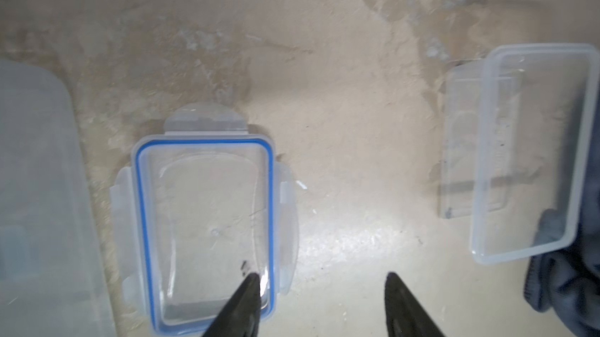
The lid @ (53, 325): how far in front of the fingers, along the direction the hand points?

about 2.4 centimeters

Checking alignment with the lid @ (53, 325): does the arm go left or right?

left

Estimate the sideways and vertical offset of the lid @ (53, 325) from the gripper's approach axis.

left: 17.0 centimeters, then down: 7.4 centimeters

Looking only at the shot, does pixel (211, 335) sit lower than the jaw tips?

yes

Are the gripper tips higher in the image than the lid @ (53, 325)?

yes

